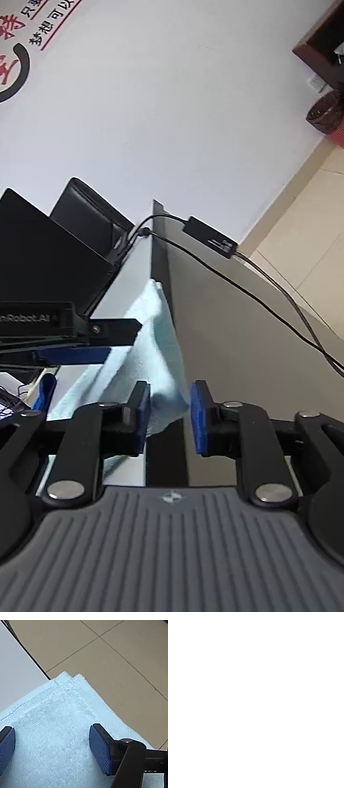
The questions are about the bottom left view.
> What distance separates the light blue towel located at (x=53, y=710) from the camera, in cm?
17.1 cm, roughly.
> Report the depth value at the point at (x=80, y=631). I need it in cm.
Approximately 119.2 cm.
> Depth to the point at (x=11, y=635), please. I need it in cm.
About 20.9 cm from the camera.
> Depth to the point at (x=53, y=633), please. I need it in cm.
Roughly 116.7 cm.
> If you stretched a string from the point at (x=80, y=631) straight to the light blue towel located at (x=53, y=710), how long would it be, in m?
I get 1.093 m.
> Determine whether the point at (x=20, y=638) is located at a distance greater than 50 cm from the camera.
yes
